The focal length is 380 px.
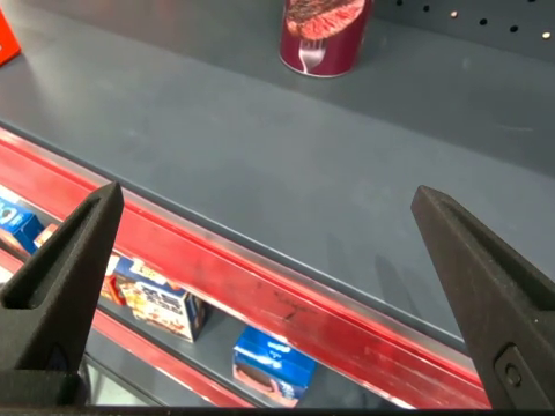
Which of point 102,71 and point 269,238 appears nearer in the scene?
point 269,238

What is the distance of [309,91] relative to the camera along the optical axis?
317 millimetres

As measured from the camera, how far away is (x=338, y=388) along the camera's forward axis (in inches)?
21.14

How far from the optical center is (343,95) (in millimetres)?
321

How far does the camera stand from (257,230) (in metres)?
0.231

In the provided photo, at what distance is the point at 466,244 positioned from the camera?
0.325ft

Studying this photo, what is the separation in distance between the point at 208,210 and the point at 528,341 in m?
0.183

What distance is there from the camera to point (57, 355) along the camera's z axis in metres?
0.074

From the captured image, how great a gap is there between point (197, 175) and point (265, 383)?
12.00 inches

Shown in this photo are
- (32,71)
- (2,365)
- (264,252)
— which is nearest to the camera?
(2,365)

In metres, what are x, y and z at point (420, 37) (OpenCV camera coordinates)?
(0.140, -0.169, 0.387)

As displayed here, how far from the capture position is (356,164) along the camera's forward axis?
27.7 centimetres

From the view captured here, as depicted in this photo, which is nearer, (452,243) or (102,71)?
(452,243)

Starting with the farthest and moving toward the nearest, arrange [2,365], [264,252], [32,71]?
1. [32,71]
2. [264,252]
3. [2,365]

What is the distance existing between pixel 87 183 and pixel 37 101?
0.318ft

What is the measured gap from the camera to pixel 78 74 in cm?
29.8

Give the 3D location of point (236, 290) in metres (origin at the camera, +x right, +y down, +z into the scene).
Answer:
(-0.027, 0.054, 0.246)

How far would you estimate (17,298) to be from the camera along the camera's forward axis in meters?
0.074

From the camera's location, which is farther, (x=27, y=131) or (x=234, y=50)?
(x=234, y=50)

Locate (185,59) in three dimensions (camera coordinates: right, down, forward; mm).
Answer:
(-80, -130, 323)

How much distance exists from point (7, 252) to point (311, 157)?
23.26 inches

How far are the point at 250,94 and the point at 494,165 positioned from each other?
193mm

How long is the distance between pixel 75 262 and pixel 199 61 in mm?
279
